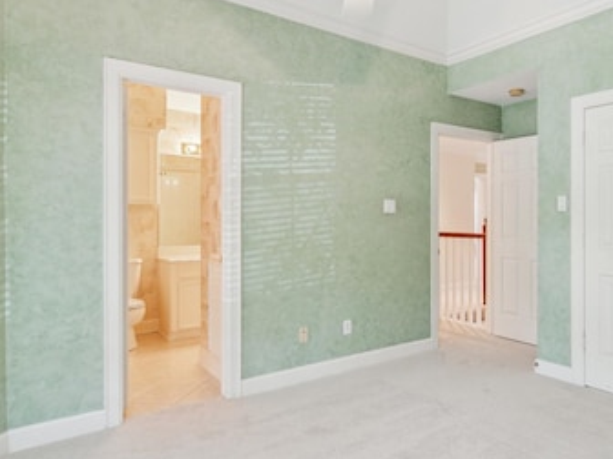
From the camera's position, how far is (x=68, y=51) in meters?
2.87

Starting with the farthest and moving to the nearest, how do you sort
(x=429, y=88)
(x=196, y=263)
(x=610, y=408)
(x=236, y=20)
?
(x=196, y=263), (x=429, y=88), (x=236, y=20), (x=610, y=408)

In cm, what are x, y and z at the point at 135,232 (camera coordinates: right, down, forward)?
(-173, 1, 538)

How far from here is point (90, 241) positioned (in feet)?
9.73

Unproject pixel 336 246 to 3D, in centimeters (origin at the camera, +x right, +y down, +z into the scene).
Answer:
(28, 13, 374)

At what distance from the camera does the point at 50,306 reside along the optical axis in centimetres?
290

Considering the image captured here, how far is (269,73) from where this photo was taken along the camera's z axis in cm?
345

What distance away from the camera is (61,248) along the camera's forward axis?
290 centimetres

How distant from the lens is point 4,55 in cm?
275

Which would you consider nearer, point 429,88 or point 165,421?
point 165,421

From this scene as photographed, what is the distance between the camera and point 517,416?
274cm

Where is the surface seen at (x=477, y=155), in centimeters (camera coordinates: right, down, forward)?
(333, -143, 838)

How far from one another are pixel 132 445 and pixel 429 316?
256 centimetres

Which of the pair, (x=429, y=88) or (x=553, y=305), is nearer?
(x=553, y=305)

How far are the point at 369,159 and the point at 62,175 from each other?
2.14 m

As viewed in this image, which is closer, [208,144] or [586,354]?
[586,354]

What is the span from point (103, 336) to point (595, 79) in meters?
3.68

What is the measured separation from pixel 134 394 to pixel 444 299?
11.9ft

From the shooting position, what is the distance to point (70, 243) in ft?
9.59

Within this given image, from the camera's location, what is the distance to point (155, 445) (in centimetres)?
278

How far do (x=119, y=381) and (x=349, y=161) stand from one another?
86.2 inches

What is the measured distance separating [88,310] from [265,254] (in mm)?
1107

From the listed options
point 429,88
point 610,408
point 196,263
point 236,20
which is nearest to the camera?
point 610,408
